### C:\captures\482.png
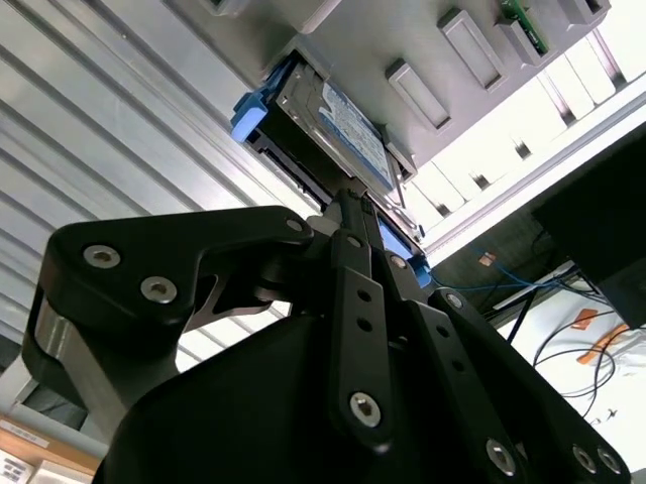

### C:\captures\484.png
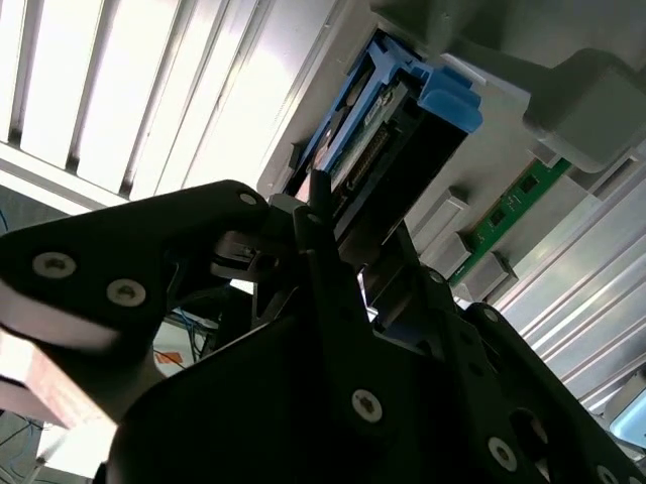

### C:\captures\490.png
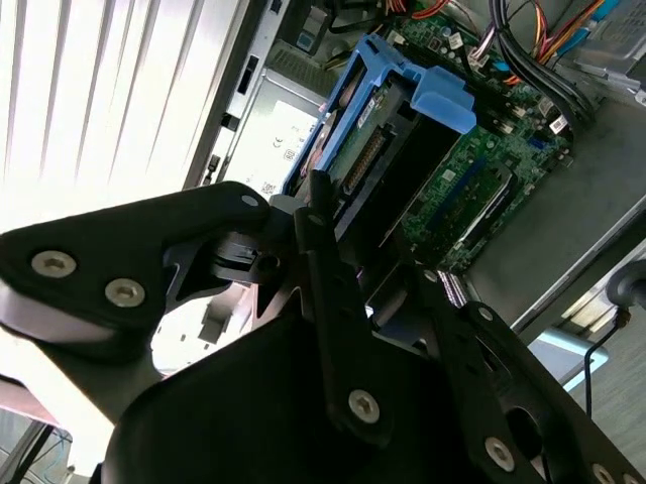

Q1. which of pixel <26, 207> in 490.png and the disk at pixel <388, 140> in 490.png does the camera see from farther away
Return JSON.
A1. {"value": "pixel <26, 207> in 490.png"}

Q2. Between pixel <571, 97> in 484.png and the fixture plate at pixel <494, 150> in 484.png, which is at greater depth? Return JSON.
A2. {"value": "fixture plate at pixel <494, 150> in 484.png"}

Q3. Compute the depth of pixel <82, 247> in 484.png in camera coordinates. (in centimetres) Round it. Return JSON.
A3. {"value_cm": 7}

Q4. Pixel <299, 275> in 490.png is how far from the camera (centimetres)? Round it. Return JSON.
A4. {"value_cm": 10}

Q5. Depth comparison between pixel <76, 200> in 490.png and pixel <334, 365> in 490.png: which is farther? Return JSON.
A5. {"value": "pixel <76, 200> in 490.png"}

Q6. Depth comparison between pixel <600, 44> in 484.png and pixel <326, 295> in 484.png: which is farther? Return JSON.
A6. {"value": "pixel <600, 44> in 484.png"}

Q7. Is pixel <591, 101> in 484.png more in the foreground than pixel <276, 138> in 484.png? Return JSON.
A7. {"value": true}

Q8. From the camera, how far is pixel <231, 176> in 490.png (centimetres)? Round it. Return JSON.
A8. {"value_cm": 32}

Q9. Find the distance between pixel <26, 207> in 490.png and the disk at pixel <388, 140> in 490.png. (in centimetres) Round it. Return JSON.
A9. {"value_cm": 57}

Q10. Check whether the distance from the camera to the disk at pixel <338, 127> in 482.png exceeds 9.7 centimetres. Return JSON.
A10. {"value": true}

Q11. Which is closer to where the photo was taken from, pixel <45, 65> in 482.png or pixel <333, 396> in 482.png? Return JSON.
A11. {"value": "pixel <333, 396> in 482.png"}

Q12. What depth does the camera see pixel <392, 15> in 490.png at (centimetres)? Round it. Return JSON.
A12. {"value_cm": 36}

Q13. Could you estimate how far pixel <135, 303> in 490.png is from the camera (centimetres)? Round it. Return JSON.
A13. {"value_cm": 7}

